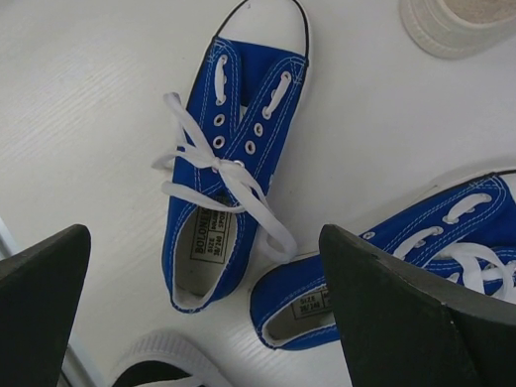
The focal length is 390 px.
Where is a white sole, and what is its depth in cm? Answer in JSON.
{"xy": [165, 346], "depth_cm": 29.6}
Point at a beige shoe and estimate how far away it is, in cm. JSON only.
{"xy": [464, 2], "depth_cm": 26.8}
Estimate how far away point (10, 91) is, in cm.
35.4
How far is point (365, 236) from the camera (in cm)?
27.3
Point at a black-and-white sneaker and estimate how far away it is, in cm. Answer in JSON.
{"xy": [163, 373], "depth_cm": 26.5}
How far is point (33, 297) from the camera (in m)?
0.10
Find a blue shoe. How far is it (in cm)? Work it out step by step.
Pixel: (234, 121)
Edge pixels: (218, 299), (238, 6)
Size in the image = √((238 - 218)² + (299 - 6)²) = 294 px
True size ≈ 22.2 cm
Depth = focal length × true size / size in the image = 390 × 22.2 / 294 = 29.4 cm
